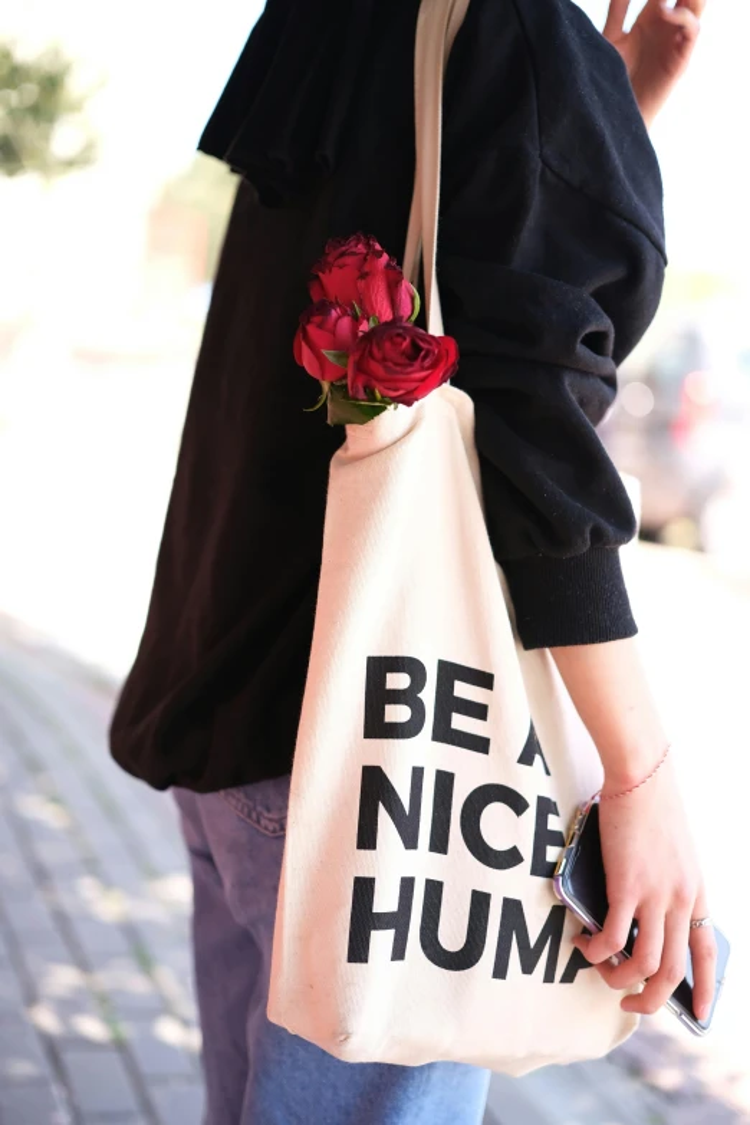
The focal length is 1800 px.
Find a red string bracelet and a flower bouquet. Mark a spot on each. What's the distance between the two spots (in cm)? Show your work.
Red string bracelet: pixel (640, 783), depth ≈ 117.3 cm
Flower bouquet: pixel (368, 335), depth ≈ 108.2 cm
Difference in the image plane ≈ 33.1 cm
Depth difference = 117.3 − 108.2 = 9.1 cm
Distance = √(difference in the image plane² + depth difference²) = √(33.1² + 9.1²) = 34.3 cm
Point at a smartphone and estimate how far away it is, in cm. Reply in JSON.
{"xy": [594, 910], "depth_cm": 117.6}
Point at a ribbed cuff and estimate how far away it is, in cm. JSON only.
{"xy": [571, 599], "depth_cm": 114.9}
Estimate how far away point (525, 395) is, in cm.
114.3
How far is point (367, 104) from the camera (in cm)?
119.4
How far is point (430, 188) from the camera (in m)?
1.128
